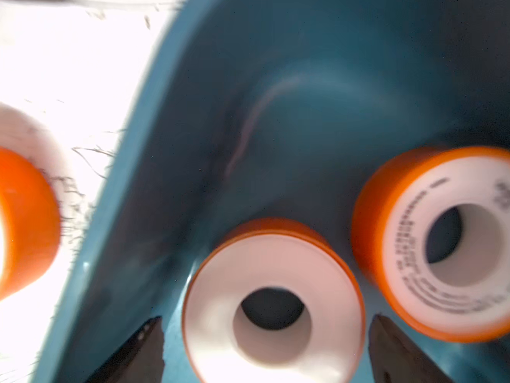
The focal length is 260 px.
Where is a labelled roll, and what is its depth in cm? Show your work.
Location: (466, 298)
Opposite edges: (460, 148), (460, 341)
Apparent size = 341 - 148 = 193 px
Physical size ~ 6.9 cm
Depth = focal length * physical size / apparent size = 260 * 6.9 / 193 = 9.3 cm
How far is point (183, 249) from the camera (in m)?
0.12
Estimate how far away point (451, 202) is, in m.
0.10
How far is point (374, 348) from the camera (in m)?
0.09
